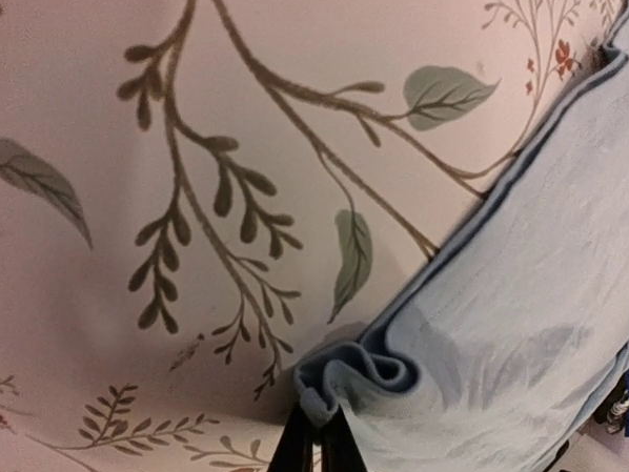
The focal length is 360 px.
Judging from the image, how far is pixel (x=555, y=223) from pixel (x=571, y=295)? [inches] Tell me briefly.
The 3D distance between pixel (x=555, y=223) and pixel (x=571, y=295) comes to 2.9 inches.

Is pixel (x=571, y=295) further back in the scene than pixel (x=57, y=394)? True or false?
true

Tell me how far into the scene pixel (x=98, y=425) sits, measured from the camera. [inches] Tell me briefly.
Pixel (x=98, y=425) is at a depth of 2.6 inches.

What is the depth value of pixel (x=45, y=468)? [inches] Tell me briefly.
The depth of pixel (x=45, y=468) is 2.5 inches.

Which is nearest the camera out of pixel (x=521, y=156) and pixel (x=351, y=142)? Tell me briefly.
Between pixel (x=521, y=156) and pixel (x=351, y=142), the one more in the foreground is pixel (x=351, y=142).

